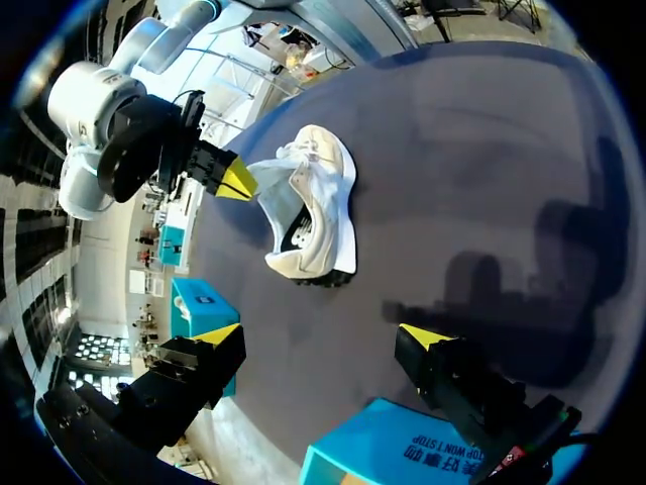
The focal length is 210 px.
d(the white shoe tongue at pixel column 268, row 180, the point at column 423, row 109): 268 millimeters
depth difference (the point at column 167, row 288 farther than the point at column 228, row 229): 4805 millimeters
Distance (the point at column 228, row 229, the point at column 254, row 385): 475 millimeters
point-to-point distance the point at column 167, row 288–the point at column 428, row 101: 7428 millimeters
